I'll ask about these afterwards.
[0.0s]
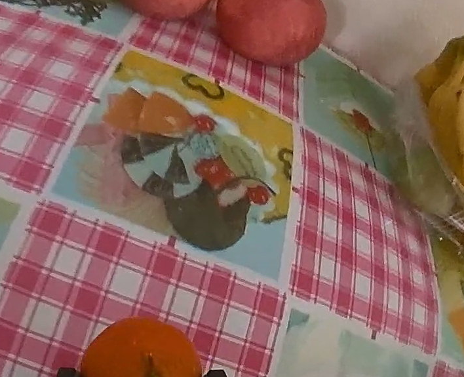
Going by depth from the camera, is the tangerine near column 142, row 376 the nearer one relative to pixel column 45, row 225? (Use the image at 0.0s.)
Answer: yes
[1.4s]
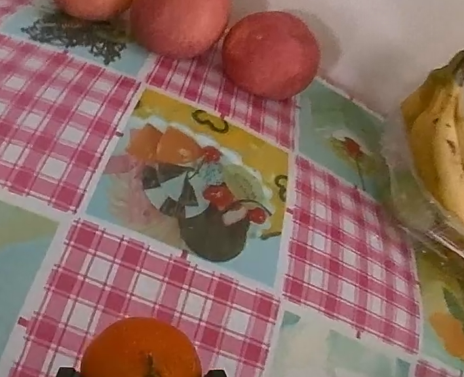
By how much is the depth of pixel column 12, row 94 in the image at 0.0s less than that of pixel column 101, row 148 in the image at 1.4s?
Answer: 4.8 cm
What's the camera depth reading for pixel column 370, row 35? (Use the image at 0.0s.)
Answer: 34.5 cm
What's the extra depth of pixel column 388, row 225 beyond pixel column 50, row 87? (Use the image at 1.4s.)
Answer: 7.8 cm
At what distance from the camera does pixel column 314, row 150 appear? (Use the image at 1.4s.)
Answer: 32.1 cm
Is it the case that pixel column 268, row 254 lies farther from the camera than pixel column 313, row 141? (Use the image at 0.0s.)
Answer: no
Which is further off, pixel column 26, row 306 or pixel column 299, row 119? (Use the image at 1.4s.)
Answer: pixel column 299, row 119
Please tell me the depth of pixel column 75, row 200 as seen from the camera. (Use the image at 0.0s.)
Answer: 16.4 cm
